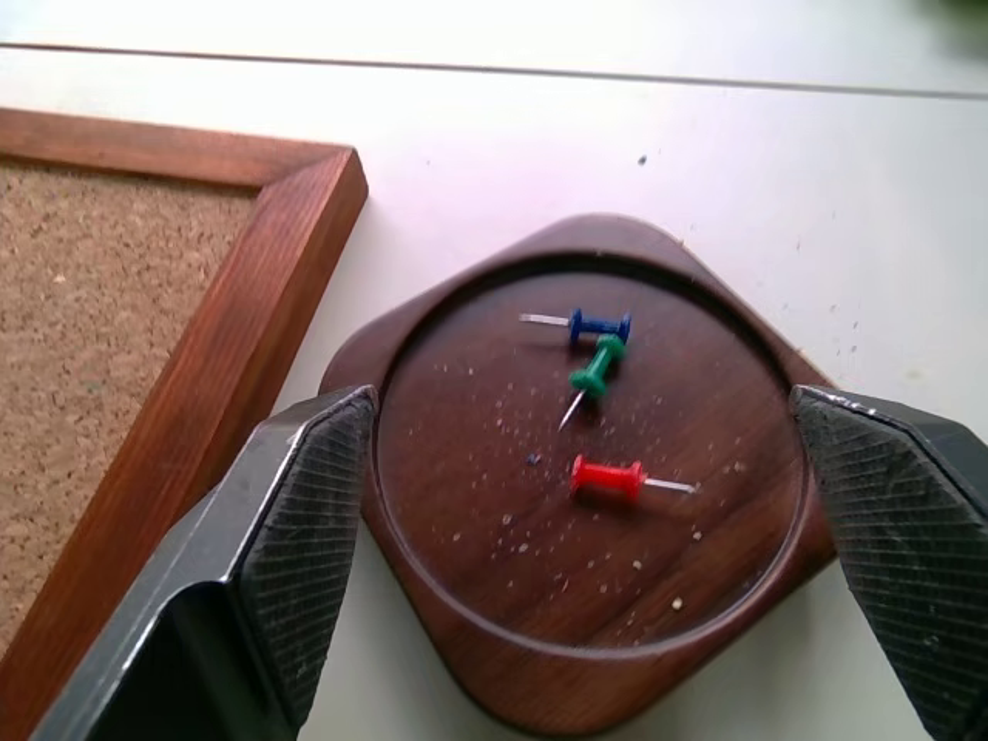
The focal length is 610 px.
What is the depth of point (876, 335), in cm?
13.1
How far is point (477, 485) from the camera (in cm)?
11.8
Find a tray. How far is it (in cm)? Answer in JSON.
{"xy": [567, 609], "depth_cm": 10.6}
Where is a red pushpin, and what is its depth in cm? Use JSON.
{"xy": [588, 474], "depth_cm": 11.8}
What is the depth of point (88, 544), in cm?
11.2
